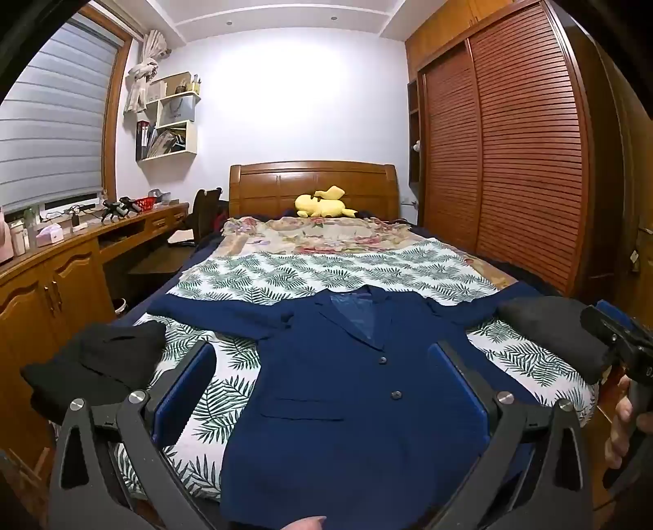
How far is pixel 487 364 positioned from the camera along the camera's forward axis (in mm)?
396

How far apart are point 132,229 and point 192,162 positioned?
920 mm

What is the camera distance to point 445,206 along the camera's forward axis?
147.4cm

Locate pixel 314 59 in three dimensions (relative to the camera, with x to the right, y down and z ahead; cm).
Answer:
(-5.0, -189.0, 160.4)

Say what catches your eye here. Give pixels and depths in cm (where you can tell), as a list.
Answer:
- navy blazer [351,391]: 37.2 cm
- headboard [314,184]: 193.0 cm
- floral cover [310,235]
- bed [412,269]: 96.6 cm
- yellow plush toy [325,204]: 182.4 cm
- leaf-print sheet [327,273]: 93.0 cm

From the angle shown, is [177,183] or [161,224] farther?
[177,183]

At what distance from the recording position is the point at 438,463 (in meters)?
0.229

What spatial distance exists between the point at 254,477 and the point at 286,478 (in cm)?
3.8

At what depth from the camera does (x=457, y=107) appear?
1.110 m

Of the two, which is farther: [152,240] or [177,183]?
[177,183]

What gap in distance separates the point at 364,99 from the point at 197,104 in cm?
144.8

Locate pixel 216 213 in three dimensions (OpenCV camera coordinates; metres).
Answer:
(-0.731, -0.441, 1.641)

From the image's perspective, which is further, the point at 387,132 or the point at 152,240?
the point at 387,132

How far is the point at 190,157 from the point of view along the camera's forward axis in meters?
1.791

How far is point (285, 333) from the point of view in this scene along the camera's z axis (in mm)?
537

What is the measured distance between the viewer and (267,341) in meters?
0.504

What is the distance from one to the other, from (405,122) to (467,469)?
239.0 centimetres

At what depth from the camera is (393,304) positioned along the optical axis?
678mm
